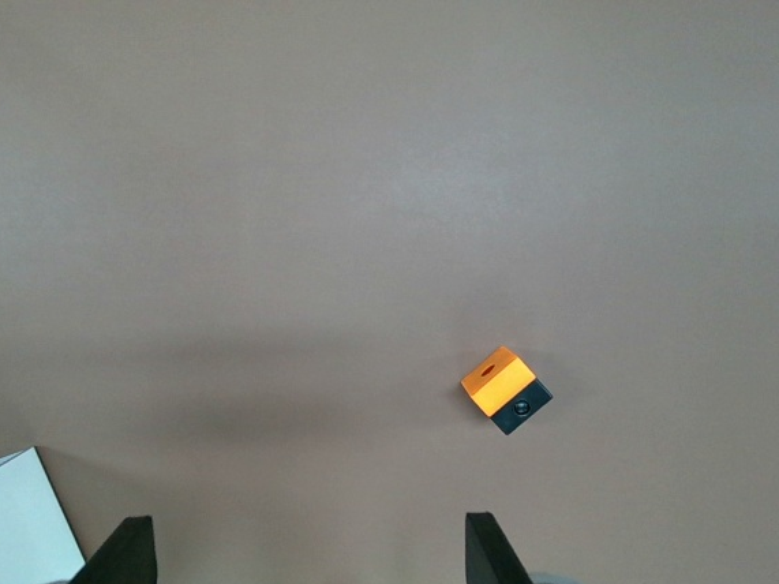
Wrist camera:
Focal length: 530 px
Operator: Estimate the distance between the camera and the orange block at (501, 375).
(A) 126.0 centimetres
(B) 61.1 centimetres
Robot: (B)
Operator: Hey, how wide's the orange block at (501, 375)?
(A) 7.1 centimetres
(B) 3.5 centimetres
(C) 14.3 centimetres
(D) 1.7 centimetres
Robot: (A)
